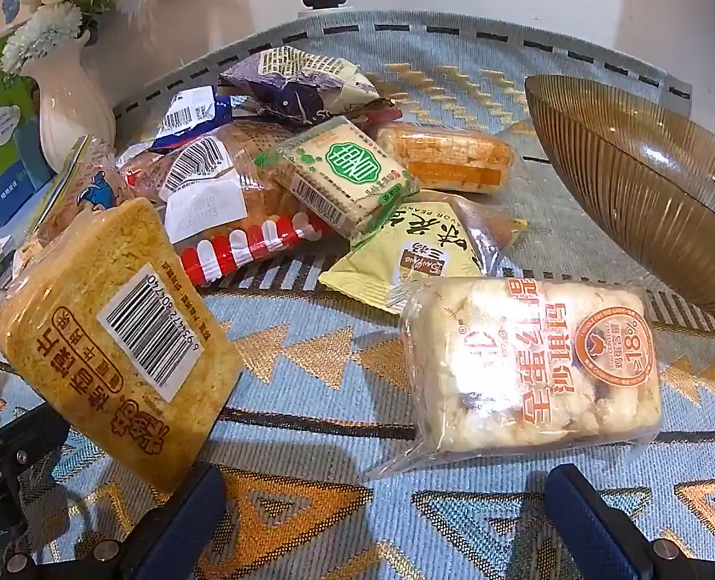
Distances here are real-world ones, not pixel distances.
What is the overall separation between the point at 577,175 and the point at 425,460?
135 millimetres

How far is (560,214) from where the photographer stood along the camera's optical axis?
0.199 m

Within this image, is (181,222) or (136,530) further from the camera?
(181,222)

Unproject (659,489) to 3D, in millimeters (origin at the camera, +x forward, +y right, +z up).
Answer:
(86, 105, -64)

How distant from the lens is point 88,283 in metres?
0.072

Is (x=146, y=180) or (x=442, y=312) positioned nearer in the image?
(x=442, y=312)

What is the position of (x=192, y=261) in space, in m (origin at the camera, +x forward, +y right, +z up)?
(0.149, -0.069, 0.014)

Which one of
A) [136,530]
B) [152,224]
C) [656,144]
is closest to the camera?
[136,530]

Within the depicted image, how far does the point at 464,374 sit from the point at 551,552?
6.3cm

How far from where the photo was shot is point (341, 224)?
0.481ft

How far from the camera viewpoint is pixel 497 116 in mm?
275

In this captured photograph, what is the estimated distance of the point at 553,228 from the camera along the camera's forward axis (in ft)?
0.626

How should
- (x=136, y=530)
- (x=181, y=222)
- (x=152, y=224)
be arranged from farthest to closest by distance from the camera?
(x=181, y=222) > (x=152, y=224) > (x=136, y=530)

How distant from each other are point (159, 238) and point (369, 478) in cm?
9.1

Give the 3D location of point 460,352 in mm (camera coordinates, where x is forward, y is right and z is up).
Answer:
(90, 25, -15)

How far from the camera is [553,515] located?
8.3 cm

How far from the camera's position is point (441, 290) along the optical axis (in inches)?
3.85

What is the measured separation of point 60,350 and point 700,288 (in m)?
0.212

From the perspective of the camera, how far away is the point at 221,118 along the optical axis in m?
0.200

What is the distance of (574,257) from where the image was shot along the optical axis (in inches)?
6.85

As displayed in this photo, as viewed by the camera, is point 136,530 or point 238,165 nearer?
point 136,530

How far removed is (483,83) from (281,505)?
1.026ft

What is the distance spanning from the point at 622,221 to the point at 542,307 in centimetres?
7.8
